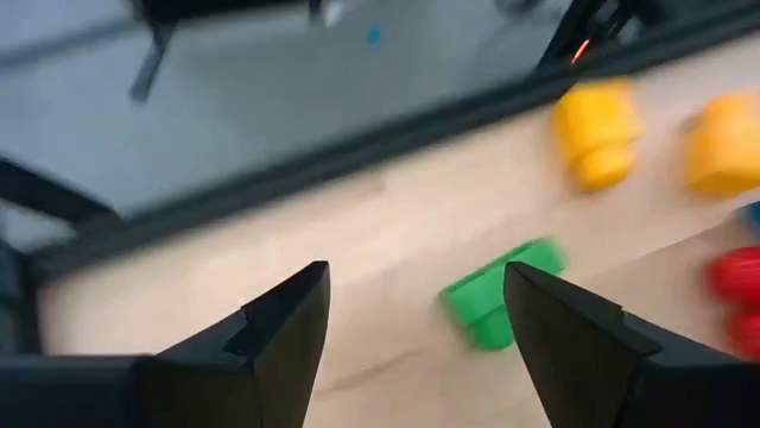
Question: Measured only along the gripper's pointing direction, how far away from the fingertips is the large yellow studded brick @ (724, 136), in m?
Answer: approximately 0.131 m

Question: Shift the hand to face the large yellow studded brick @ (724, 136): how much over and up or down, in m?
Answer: 0.190 m to the right and 0.024 m up

